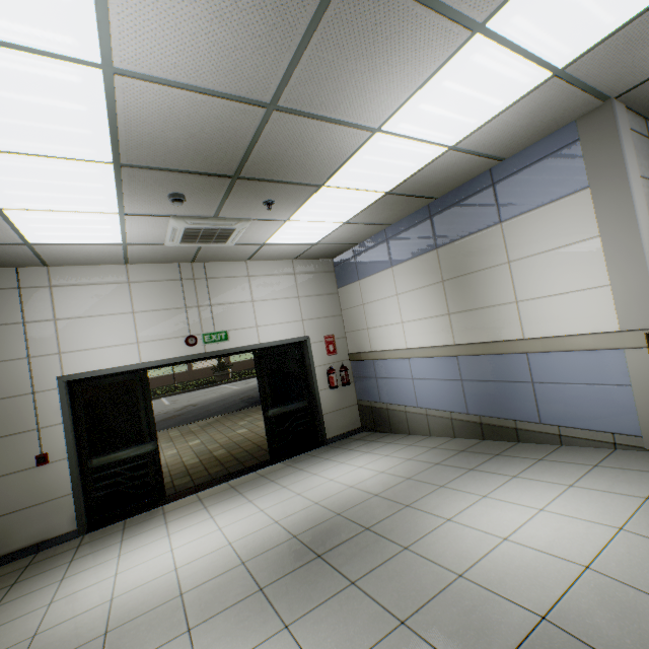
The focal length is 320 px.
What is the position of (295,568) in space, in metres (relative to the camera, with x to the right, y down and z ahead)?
(-0.23, 1.92, 2.56)

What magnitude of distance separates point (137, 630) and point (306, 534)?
140 cm

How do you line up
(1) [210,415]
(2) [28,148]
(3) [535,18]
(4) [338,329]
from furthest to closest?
(1) [210,415]
(4) [338,329]
(2) [28,148]
(3) [535,18]

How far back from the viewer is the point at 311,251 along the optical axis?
254 inches

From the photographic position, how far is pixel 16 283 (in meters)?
4.59

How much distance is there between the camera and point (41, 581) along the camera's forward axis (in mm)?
3412

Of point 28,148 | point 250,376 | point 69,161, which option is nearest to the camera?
point 28,148

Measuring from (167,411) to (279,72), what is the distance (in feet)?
53.3

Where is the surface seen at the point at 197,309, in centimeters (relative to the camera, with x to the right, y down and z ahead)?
(-226, -26, 575)

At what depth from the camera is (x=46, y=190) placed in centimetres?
290

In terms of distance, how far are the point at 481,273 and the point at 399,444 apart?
300cm

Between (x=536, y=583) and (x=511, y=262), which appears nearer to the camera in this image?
(x=536, y=583)

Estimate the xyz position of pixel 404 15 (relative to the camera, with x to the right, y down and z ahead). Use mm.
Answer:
(452, -1753, 1842)

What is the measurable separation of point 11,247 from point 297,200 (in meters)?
3.52

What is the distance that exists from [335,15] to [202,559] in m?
4.29

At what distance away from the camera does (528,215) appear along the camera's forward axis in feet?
12.3

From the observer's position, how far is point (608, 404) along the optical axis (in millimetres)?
3332

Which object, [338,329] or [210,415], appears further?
[210,415]

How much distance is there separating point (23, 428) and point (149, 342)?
6.23 ft

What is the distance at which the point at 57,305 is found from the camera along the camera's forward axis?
4.79m

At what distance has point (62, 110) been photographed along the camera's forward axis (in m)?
2.08

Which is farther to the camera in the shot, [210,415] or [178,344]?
[210,415]

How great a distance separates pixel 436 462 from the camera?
4.14m
